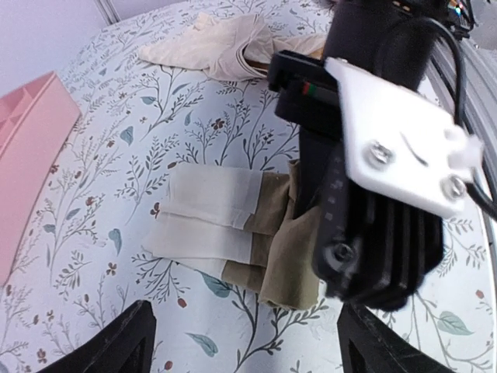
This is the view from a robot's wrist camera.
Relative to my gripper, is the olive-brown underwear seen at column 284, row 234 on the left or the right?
Right.
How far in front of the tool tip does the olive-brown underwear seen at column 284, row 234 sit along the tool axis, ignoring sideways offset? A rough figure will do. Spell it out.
Sixty-six millimetres.
